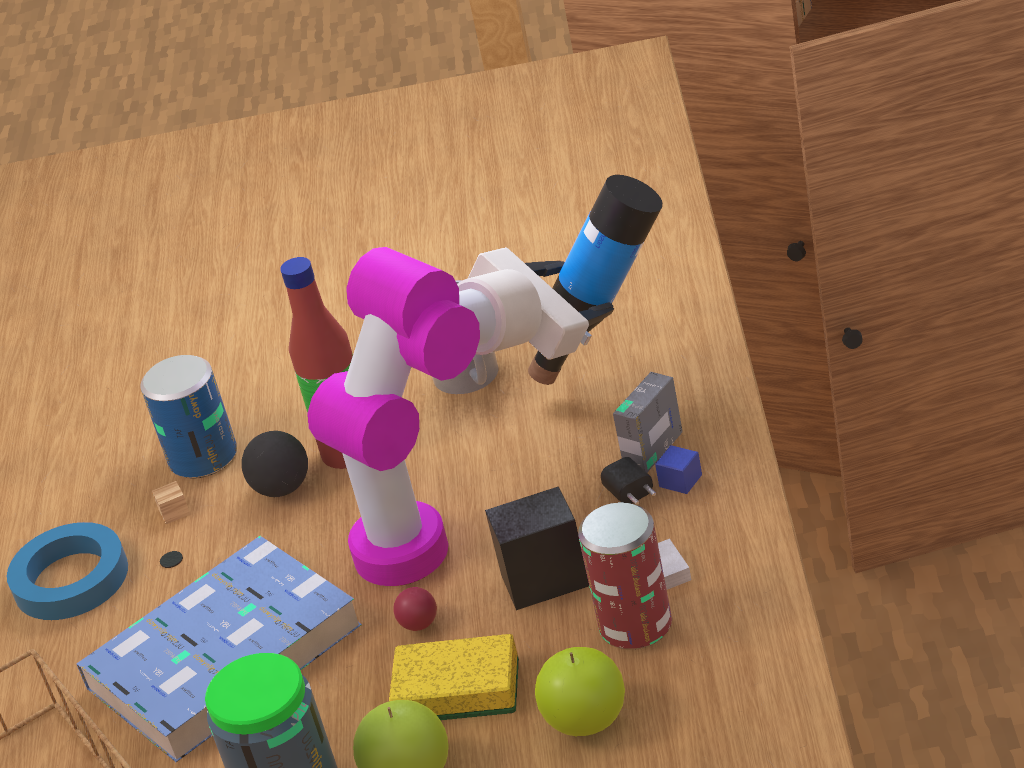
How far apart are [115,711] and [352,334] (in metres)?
0.576

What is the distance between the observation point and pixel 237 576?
2.056m

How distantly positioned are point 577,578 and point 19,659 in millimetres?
509

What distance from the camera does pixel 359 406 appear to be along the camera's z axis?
195.3 centimetres

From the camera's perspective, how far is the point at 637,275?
94.18 inches

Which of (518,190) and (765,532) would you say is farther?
(518,190)

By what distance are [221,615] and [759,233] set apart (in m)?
1.379

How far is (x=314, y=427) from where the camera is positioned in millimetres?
1989

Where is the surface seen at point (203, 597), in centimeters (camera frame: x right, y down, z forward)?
(-28.9, 20.0, 204.1)

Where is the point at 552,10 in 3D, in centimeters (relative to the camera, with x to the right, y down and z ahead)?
(9.0, -82.7, 482.1)

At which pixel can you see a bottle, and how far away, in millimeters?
(602, 254), 2100 millimeters

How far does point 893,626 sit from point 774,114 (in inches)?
29.53

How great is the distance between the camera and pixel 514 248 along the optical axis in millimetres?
2480

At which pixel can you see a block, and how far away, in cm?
(171, 502), 218.3 cm

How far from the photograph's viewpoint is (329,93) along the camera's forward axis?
470.4cm

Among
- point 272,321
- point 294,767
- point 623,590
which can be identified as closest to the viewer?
point 294,767

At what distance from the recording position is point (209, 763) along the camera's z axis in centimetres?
191.4

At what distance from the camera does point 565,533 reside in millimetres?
1962

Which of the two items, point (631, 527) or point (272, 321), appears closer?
point (631, 527)
